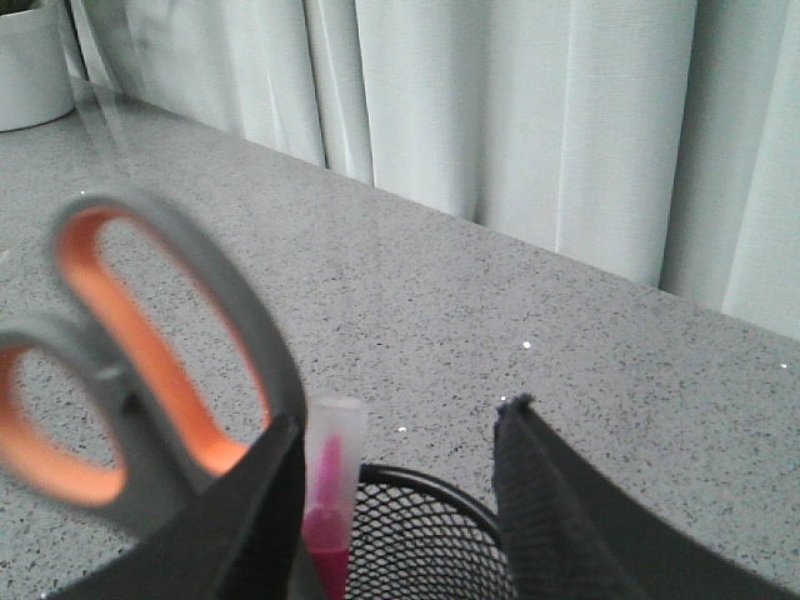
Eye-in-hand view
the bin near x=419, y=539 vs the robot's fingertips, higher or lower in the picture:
lower
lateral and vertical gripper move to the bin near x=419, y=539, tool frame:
right: 0.4 cm, down: 4.9 cm
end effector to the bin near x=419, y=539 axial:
3.1 cm
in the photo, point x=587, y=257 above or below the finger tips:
above
